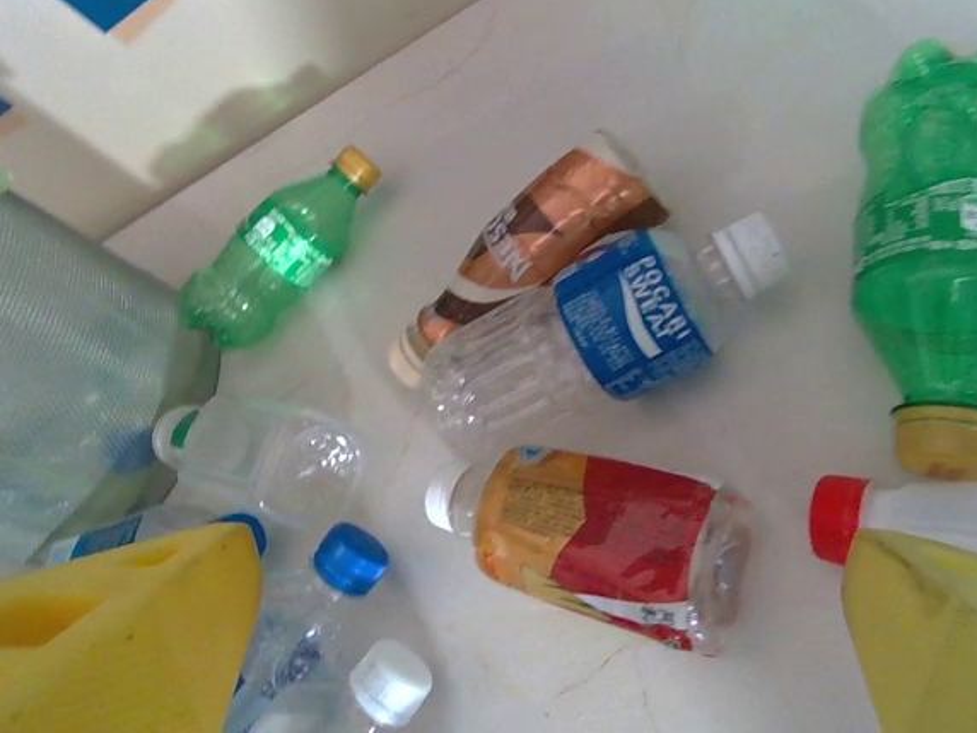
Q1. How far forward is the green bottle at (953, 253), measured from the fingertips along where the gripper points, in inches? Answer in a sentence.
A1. Only counting the approach direction, the green bottle at (953, 253) is forward of the fingertip plane by 5.1 in.

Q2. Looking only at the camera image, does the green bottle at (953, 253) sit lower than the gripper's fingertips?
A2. No.

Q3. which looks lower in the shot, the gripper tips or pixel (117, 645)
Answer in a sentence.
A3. Pixel (117, 645) is lower in the shot.

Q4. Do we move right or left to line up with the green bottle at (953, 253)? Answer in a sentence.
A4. With the gripper as reference, the green bottle at (953, 253) sits to the right.

